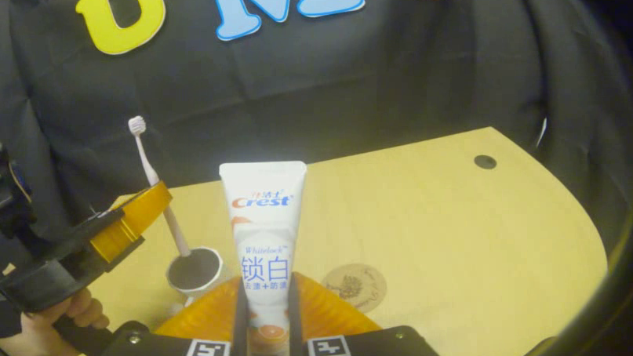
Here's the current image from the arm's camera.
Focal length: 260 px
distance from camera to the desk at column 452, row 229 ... 371 mm
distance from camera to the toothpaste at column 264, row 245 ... 114 mm
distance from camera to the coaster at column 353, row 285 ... 319 mm
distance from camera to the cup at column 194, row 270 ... 271 mm
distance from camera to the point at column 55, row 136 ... 485 mm
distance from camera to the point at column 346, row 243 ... 392 mm
